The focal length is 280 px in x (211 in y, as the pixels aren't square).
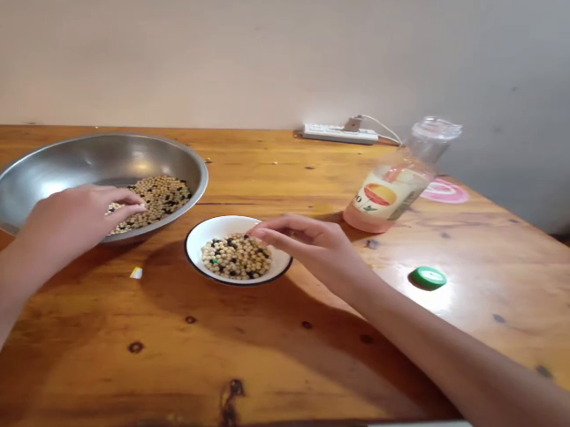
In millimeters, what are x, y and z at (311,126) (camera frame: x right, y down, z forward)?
(63, -286, 701)

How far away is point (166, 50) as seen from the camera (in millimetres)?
524

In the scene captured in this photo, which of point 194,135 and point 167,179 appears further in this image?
point 194,135

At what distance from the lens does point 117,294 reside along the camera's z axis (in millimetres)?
259

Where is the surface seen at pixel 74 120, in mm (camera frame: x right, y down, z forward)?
(-500, -297, 539)

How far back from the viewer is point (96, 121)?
1.818 feet

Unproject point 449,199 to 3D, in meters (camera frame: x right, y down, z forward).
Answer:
(0.260, -0.036, 0.552)

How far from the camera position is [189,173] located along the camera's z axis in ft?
1.149

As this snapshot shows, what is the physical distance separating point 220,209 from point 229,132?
0.357 metres

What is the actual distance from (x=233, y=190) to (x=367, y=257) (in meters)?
0.223

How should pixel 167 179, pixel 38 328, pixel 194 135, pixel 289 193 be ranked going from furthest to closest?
pixel 194 135
pixel 289 193
pixel 167 179
pixel 38 328

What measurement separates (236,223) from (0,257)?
0.233 m

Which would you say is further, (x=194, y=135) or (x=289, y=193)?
(x=194, y=135)

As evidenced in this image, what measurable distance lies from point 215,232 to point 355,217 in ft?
0.643

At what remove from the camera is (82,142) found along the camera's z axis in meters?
0.313

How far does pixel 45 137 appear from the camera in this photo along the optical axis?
47.6 centimetres

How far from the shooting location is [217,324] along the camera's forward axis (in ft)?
0.876

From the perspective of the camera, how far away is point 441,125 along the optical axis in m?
0.334

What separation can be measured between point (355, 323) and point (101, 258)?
0.275 m

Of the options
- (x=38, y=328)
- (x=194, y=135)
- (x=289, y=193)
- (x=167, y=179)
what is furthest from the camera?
(x=194, y=135)

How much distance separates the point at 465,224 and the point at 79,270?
1.721 feet

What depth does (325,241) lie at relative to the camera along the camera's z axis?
26.7 centimetres
